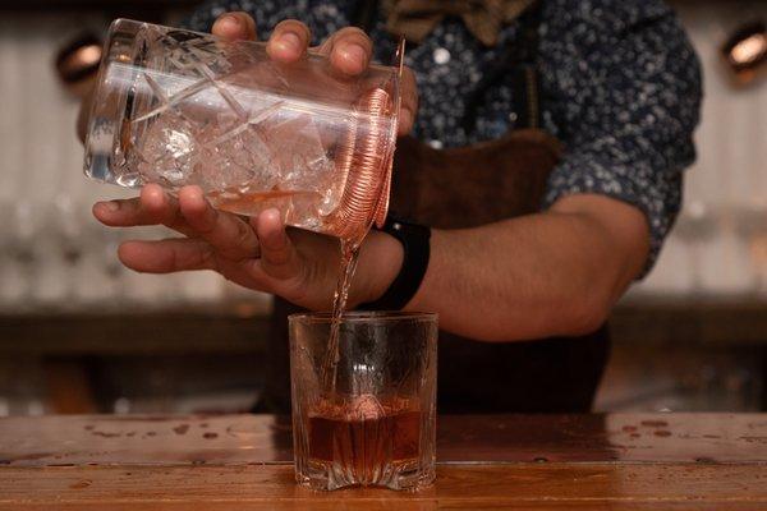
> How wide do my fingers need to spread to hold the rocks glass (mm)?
88 mm
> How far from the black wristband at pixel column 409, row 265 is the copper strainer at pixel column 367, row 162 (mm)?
192 mm
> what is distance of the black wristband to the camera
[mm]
1087 mm
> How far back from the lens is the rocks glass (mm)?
880 mm
